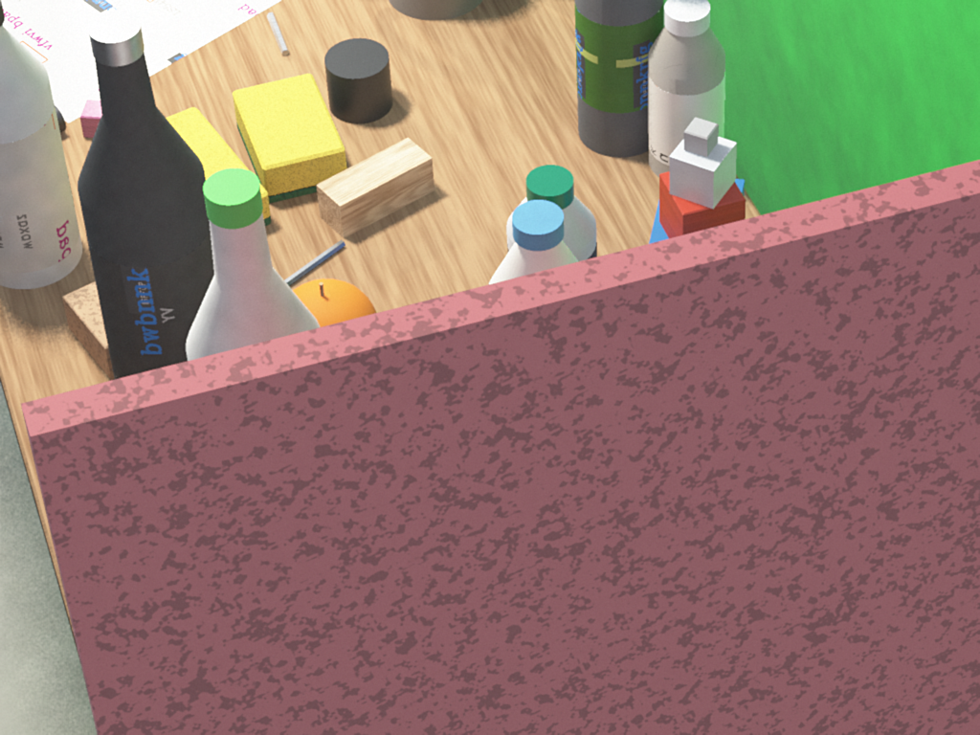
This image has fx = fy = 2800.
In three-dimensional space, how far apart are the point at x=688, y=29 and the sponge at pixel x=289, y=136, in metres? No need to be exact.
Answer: Roughly 0.3 m in a straight line.
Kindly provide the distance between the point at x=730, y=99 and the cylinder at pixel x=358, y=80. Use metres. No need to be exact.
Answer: approx 0.7 m
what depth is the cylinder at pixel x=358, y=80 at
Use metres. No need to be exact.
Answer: I'd estimate 2.0 m.
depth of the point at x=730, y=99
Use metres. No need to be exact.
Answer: Roughly 2.6 m.
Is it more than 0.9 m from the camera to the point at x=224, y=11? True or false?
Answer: true
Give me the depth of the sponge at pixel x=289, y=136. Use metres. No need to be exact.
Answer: About 1.9 m from the camera.
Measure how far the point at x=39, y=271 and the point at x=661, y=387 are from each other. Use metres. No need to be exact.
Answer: Around 0.7 m, point to point.
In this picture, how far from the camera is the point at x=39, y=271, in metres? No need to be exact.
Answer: 1.9 m.
